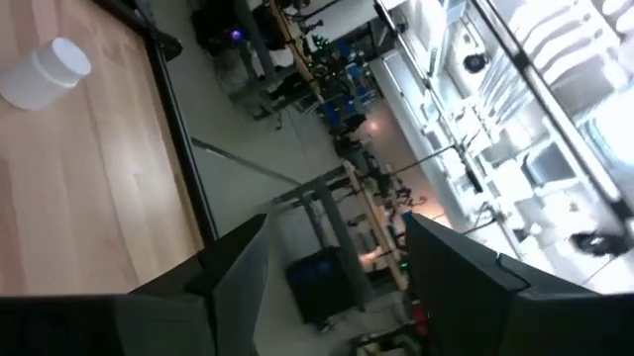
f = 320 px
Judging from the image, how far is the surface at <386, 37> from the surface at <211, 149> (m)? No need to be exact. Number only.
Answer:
3.4
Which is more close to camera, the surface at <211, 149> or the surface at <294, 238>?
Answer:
surface at <211, 149>
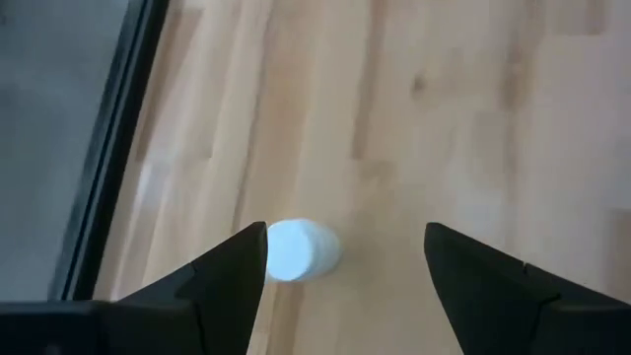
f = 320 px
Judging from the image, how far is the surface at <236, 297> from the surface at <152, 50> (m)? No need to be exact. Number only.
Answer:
0.4
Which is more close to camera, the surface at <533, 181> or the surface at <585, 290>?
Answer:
surface at <585, 290>
